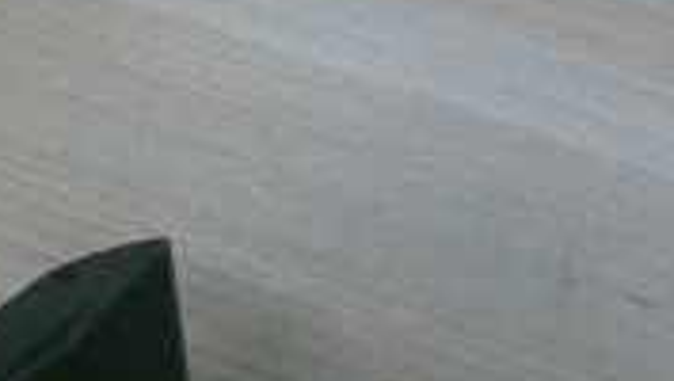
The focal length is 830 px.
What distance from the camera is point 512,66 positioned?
0.124m

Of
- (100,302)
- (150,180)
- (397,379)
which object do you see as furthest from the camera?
(150,180)

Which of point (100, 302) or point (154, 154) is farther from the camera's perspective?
point (154, 154)

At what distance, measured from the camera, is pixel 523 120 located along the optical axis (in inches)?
4.68

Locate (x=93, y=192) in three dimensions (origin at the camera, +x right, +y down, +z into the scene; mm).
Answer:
(-33, 0, 126)

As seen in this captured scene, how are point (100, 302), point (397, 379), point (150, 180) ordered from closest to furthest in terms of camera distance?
point (100, 302) → point (397, 379) → point (150, 180)

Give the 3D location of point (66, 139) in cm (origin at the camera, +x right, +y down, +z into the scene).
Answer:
(-3.8, -0.7, 13.1)

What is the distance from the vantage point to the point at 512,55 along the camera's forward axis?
0.409 feet

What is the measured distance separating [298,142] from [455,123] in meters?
0.023

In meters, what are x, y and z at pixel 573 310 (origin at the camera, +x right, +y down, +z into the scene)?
(0.031, 0.016, 0.104)

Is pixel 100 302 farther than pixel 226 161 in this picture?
No

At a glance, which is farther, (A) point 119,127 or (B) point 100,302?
(A) point 119,127

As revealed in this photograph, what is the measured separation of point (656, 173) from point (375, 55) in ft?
0.152

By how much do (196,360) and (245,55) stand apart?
0.048 meters

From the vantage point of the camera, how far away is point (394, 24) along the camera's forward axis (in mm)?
131

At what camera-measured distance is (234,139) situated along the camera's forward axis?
0.414ft

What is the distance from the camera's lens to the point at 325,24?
0.438 ft

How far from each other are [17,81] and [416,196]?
0.212 ft

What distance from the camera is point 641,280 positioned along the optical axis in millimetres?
104

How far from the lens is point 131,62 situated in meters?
0.136

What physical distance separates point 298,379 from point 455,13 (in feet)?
0.201

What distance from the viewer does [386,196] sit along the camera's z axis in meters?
0.117

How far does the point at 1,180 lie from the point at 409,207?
5.9 cm
